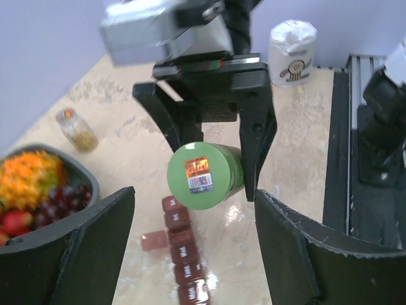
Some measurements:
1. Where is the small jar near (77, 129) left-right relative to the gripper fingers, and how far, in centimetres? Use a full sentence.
The off-center distance of the small jar near (77, 129) from the gripper centerline is 25.6 centimetres left.
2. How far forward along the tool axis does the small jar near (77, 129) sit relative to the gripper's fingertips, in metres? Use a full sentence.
The axial distance from the jaws to the small jar near (77, 129) is 0.295 metres.
